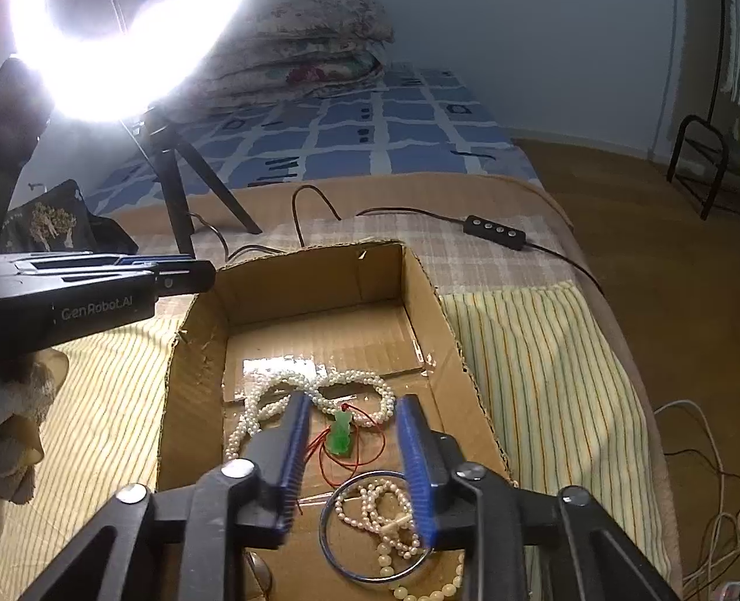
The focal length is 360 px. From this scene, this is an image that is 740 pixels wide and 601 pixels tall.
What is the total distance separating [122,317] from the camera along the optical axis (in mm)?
106

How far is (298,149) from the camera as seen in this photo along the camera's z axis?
2.126ft

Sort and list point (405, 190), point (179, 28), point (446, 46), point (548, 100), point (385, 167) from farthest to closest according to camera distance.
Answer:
point (548, 100) → point (446, 46) → point (385, 167) → point (405, 190) → point (179, 28)

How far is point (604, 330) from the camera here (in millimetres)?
293

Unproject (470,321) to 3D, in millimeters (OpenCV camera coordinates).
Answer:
(84, 17, 290)

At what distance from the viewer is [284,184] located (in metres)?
0.502

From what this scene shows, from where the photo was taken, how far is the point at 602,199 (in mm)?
1088

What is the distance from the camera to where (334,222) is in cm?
41.8

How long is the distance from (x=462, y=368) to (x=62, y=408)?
0.366 meters

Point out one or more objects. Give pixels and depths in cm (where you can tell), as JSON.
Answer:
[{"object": "green pendant", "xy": [341, 436], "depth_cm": 22.4}, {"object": "ring light", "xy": [130, 12]}, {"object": "white pearl necklace", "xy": [287, 386]}, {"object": "metal bangle", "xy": [381, 529]}, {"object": "open cardboard box", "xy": [197, 369], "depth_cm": 23.4}]

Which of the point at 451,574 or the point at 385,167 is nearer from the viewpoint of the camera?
the point at 451,574

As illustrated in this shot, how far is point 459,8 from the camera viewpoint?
3.485 feet

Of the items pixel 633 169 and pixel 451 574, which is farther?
pixel 633 169

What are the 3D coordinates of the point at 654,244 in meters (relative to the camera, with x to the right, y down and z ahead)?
(0.944, -0.187, 0.901)

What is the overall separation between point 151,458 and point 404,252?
25.6 centimetres

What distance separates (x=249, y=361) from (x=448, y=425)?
161 millimetres

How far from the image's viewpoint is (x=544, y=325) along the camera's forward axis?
0.279 meters

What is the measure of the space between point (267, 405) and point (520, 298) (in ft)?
0.754
